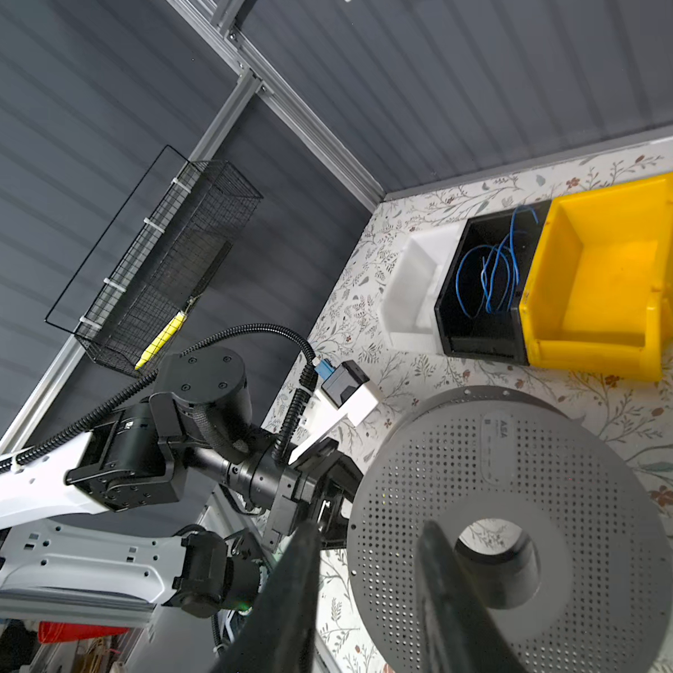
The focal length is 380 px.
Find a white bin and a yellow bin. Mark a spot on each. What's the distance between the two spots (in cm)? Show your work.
White bin: at (408, 321), depth: about 62.4 cm
Yellow bin: at (599, 309), depth: about 42.0 cm
Difference across the image: about 19.2 cm
Depth difference = 62.4 - 42.0 = 20.4 cm
Straight-line distance = sqrt(difference across the image^2 + depth difference^2) = sqrt(19.2^2 + 20.4^2) = 28.0 cm
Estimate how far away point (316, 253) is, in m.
0.93
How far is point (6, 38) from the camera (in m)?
0.58
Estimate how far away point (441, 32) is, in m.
0.54
